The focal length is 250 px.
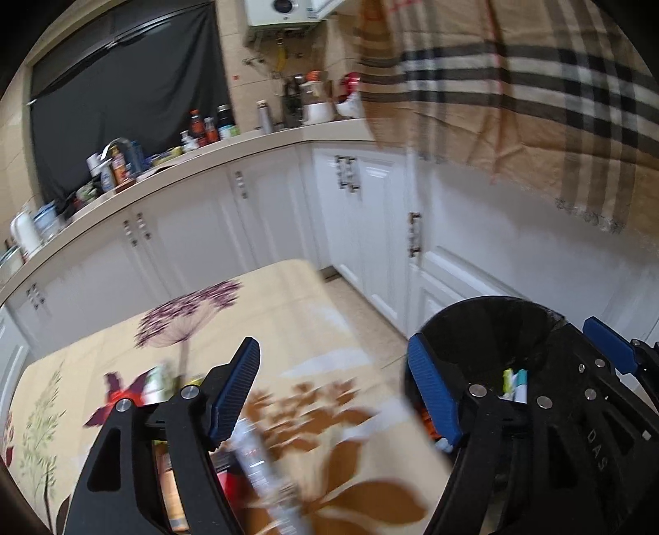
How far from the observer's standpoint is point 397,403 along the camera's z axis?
166 millimetres

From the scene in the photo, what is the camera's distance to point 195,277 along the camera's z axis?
1.012m

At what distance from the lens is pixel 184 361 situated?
0.226 meters

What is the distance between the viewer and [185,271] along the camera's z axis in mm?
977

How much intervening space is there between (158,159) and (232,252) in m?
0.823

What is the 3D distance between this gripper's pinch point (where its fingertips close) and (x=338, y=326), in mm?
110

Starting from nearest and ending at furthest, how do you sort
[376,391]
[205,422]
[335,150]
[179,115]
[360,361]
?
[205,422]
[376,391]
[360,361]
[335,150]
[179,115]

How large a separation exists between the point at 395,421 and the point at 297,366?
9.6 centimetres

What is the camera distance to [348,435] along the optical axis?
0.152 meters

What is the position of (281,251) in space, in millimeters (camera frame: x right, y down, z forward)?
(-239, -116, 1162)

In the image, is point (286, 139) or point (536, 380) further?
point (286, 139)

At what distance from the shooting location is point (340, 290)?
50.18 inches

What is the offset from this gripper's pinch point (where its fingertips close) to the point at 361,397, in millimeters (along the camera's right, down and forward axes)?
(22, 57, 45)

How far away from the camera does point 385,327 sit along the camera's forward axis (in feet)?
3.344

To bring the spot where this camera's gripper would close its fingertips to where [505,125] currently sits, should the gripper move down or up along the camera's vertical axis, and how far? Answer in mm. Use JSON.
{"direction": "up", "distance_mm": 234}

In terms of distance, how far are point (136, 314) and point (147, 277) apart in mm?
214

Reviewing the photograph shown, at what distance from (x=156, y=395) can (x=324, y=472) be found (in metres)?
0.152

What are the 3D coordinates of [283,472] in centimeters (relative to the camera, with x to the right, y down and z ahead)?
(-3.4, 13.5, 13.3)

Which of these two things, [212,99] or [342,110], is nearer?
[342,110]

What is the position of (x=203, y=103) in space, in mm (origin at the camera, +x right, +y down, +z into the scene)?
(-775, -1039, 1100)

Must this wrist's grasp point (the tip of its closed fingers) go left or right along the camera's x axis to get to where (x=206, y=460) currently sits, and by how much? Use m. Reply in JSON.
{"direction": "left", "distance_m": 0.032}

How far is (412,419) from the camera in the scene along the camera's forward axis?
15.3cm

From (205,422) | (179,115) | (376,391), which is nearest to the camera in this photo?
(205,422)

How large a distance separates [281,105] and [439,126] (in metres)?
1.276

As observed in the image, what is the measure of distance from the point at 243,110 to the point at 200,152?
0.355 meters

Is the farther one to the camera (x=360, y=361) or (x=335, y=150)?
(x=335, y=150)

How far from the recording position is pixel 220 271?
3.479ft
